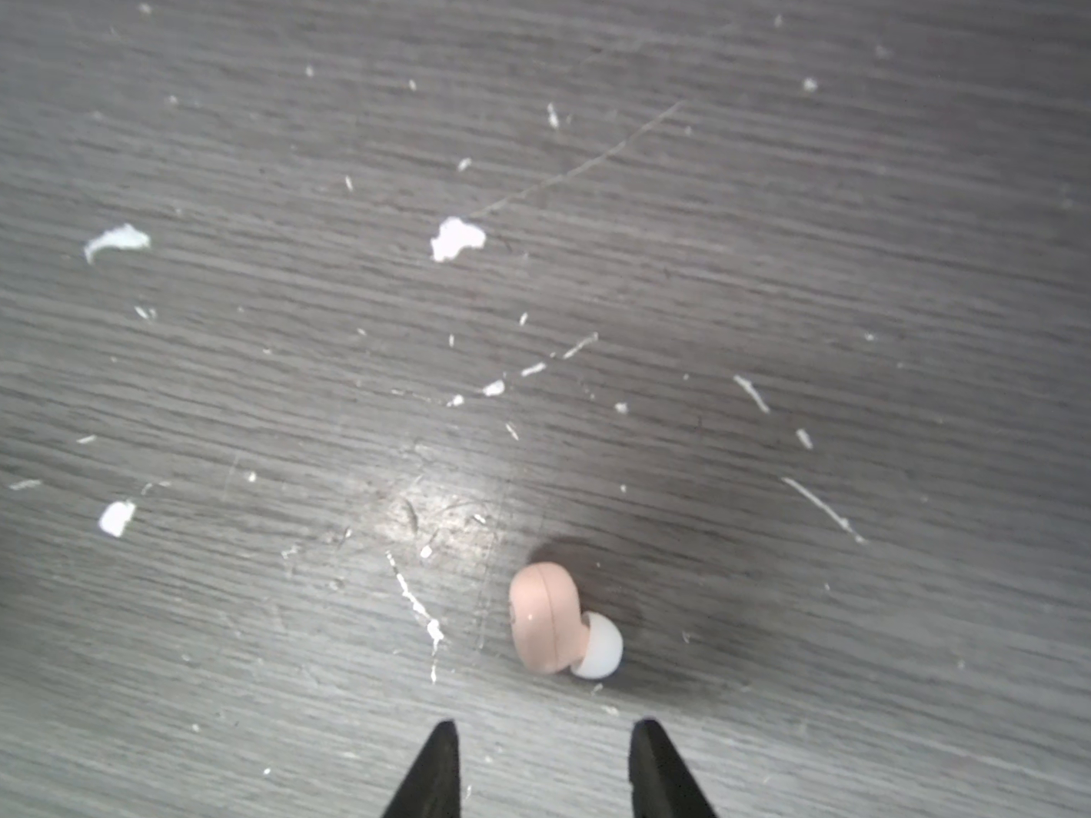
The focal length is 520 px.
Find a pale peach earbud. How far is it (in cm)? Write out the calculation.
Location: (563, 636)
Edges: (512, 581), (600, 679)
Size in pixels = √((600 - 512)² + (679 - 581)²) = 132 px
Actual size ≈ 2.8 cm
Depth = focal length · actual size / size in pixels = 520 · 2.8 / 132 = 11.0 cm
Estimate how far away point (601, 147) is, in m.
0.096
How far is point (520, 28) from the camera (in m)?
0.093
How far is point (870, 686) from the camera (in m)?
0.112
